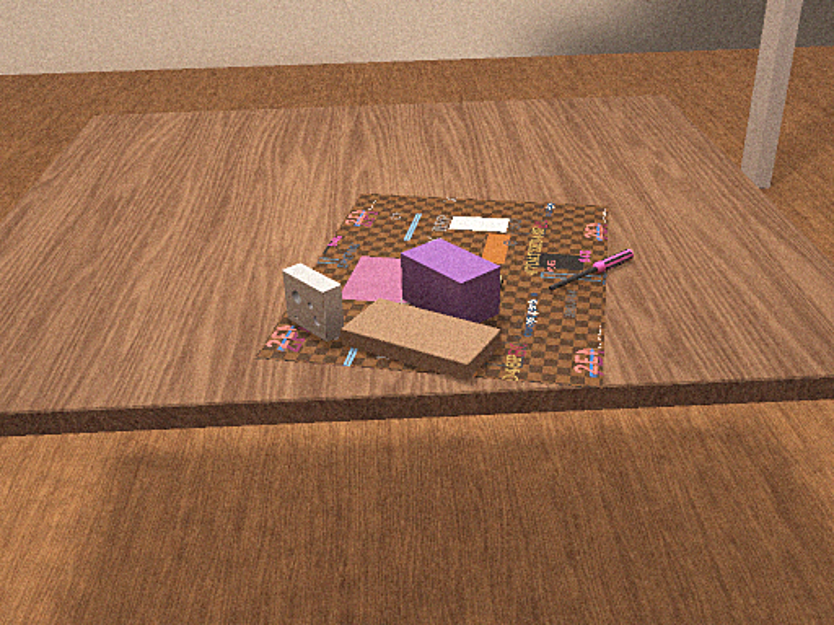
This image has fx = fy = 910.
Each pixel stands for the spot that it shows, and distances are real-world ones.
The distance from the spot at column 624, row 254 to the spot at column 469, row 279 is 0.24 m.
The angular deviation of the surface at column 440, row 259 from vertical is 90°.
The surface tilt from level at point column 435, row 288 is 90°.
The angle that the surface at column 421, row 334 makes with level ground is 0°.
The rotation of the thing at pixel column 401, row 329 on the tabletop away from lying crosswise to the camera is 30°.
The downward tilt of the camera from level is 29°.
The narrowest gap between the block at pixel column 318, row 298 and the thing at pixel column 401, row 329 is 0.01 m.
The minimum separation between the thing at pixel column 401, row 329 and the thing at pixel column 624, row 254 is 0.13 m.
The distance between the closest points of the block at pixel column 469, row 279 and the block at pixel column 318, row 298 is 0.09 m.
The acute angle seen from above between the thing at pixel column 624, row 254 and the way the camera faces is 53°.
